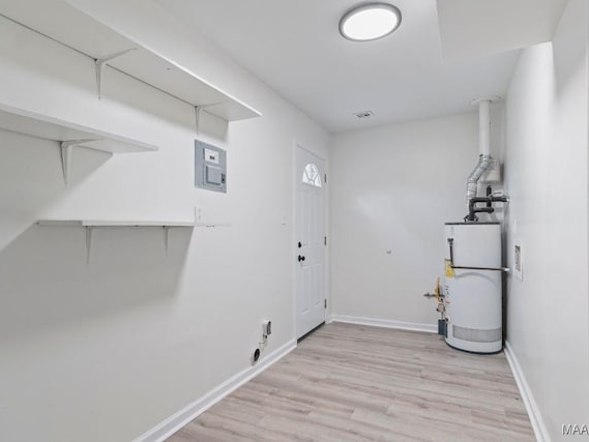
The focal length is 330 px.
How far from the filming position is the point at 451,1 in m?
1.38

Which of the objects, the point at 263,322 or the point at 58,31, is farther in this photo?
the point at 263,322

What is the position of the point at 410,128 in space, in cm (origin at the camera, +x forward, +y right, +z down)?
(427, 150, -119)

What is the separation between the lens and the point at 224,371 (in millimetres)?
2563

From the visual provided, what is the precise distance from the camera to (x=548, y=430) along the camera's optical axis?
1823 mm

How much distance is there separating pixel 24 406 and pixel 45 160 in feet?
3.45

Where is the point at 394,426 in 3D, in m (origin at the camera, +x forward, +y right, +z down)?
(2.13, 0.65, 1.33)

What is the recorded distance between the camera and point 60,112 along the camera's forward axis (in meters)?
1.54

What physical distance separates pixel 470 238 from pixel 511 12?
2393 millimetres

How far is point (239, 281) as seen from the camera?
2779 mm

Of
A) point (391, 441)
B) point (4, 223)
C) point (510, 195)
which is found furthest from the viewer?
point (510, 195)

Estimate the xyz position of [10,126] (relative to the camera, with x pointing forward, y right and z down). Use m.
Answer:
(1.32, -1.12, -0.37)

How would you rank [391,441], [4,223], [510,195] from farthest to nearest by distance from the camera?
1. [510,195]
2. [391,441]
3. [4,223]

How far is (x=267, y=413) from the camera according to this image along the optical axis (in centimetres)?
229

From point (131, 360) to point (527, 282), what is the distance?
8.68 ft

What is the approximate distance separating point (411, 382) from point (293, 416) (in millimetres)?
1091

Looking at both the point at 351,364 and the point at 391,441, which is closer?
the point at 391,441

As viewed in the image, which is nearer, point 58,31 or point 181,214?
point 58,31

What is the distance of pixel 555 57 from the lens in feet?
5.38

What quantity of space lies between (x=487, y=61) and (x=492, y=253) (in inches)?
70.1

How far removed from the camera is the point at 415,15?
6.91 ft

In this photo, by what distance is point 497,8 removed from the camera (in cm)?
140

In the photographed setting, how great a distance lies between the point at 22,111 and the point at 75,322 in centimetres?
99
